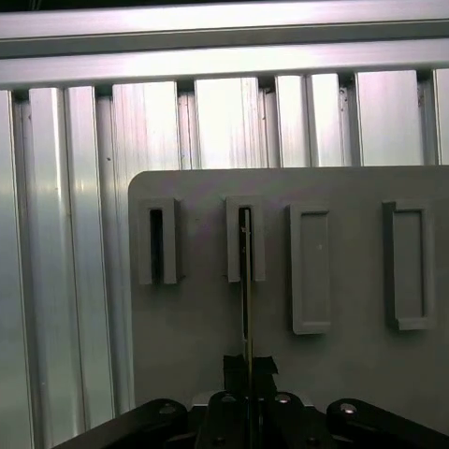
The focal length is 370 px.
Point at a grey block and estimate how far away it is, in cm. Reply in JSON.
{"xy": [409, 245], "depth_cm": 16.7}
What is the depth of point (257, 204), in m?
0.15
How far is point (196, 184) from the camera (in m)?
0.17
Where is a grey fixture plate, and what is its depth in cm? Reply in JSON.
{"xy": [415, 369], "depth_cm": 17.5}
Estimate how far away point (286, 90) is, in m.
0.18
